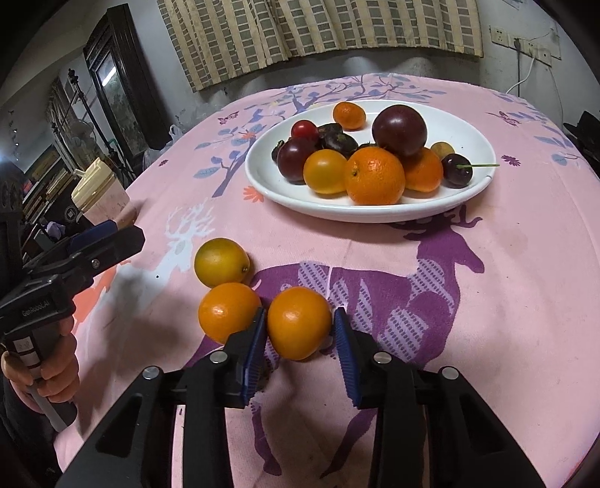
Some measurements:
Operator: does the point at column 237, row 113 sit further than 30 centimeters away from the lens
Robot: yes
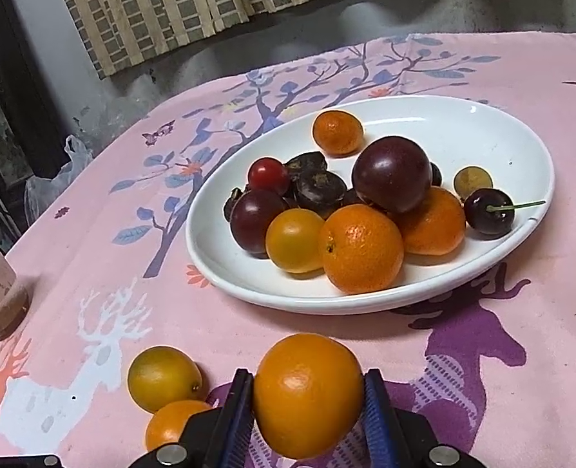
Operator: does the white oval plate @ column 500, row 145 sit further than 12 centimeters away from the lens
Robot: yes
